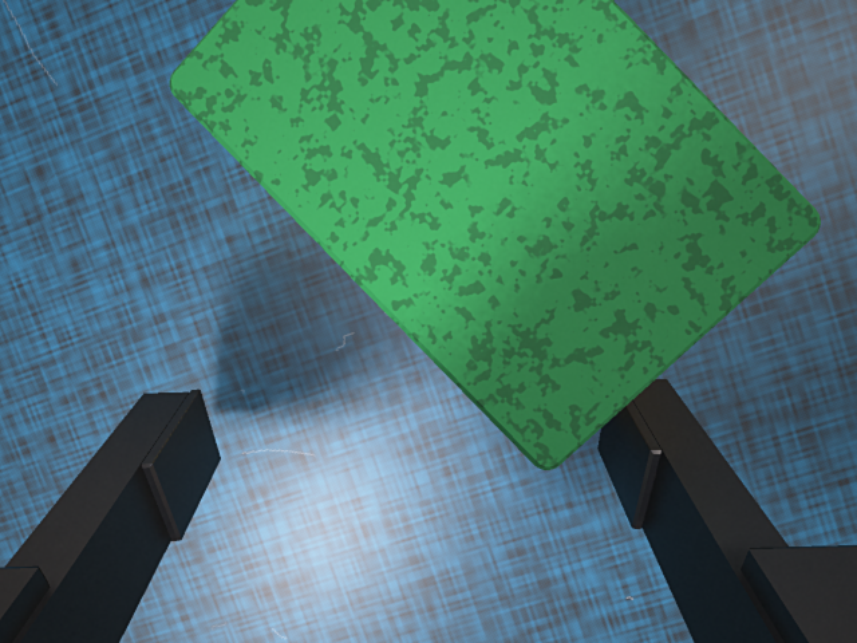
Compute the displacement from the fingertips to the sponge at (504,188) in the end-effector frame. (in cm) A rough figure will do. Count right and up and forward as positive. [2, 5, 0]
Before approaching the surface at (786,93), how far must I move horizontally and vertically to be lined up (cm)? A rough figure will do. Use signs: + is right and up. [9, 7]
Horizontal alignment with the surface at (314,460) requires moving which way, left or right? left
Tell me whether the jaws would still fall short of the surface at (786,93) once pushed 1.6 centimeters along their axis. yep
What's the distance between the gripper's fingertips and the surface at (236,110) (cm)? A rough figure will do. 7
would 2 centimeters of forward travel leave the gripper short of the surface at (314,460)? nope
